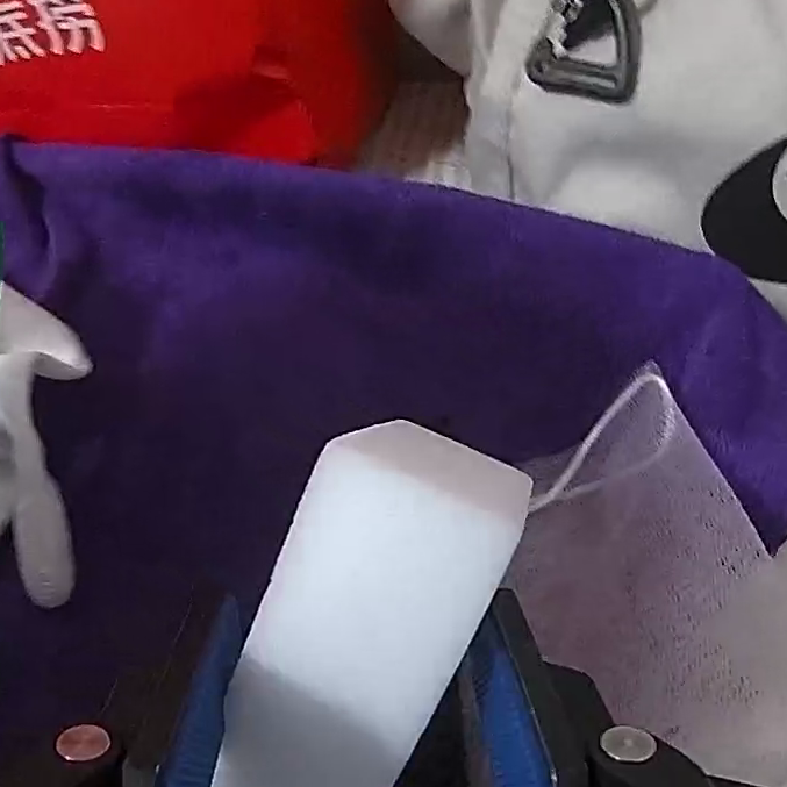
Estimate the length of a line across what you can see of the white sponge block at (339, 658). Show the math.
Real span ≈ 2.9 cm
Endpoints: (256, 620), (436, 704)
Span in pixels = √((436 − 256)² + (704 − 620)²) = 199 px
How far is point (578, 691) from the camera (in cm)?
9.3
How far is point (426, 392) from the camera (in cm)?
20.5
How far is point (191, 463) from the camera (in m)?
0.208
